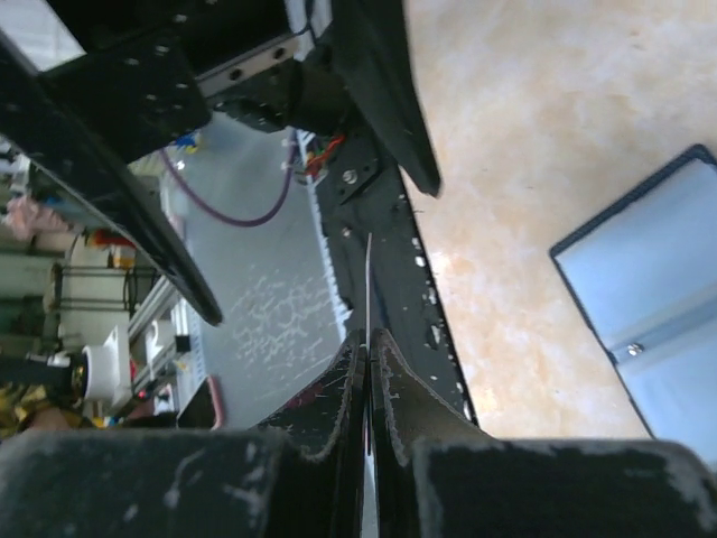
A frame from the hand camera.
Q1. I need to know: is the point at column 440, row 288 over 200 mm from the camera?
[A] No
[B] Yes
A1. B

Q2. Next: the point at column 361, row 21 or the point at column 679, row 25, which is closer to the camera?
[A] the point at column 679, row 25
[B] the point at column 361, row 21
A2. B

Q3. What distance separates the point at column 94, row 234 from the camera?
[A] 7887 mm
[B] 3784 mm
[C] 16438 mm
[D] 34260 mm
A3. B

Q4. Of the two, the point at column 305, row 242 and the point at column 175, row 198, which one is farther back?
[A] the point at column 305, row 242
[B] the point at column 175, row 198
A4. B

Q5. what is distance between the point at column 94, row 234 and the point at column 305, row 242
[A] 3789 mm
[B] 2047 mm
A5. A

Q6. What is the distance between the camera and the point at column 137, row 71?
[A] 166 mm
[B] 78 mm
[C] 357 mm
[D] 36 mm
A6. A

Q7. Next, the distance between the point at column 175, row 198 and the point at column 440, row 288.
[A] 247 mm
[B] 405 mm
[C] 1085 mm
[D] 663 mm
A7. D

